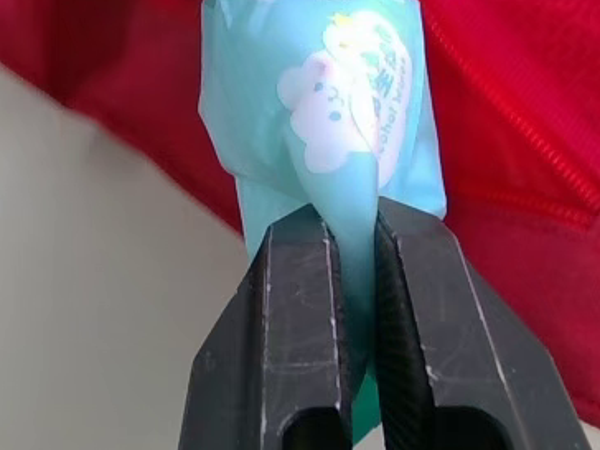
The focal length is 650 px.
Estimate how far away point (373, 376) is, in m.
0.082
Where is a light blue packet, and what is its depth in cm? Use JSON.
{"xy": [315, 94], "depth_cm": 9.2}
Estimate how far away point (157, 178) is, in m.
0.170
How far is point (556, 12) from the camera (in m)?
0.172
